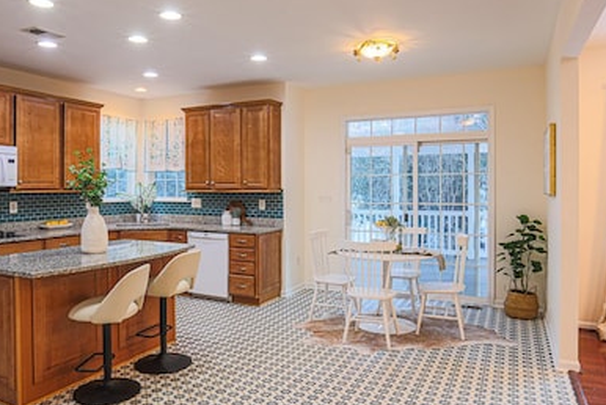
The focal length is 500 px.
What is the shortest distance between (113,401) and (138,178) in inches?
179

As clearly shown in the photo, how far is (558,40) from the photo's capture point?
12.5ft

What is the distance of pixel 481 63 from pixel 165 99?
13.9ft

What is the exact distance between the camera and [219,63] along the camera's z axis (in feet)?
17.2

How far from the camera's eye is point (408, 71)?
18.9 ft

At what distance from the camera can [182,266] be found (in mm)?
3667

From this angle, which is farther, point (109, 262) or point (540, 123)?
point (540, 123)

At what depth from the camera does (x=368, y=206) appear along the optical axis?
21.1 ft

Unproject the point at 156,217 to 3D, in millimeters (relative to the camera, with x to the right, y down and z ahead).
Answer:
(-2173, 220, 7164)

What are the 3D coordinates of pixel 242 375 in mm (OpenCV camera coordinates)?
(-451, 1273, 3625)

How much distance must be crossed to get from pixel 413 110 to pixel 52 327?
4.60m

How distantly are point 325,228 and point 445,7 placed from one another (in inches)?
136

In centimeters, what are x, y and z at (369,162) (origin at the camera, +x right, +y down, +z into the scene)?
(83, -51, 640)

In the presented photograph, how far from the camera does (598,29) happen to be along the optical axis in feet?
14.4

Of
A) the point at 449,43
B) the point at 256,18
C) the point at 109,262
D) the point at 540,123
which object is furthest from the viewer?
the point at 540,123

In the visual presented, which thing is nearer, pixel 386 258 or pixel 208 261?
pixel 386 258

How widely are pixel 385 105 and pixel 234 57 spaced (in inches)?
84.2

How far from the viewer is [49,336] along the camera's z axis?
3.15 meters

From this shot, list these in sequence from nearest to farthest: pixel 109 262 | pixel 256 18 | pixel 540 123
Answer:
1. pixel 109 262
2. pixel 256 18
3. pixel 540 123

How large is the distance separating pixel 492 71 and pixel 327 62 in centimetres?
193

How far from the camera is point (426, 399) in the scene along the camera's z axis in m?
3.30

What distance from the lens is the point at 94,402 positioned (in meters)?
3.08
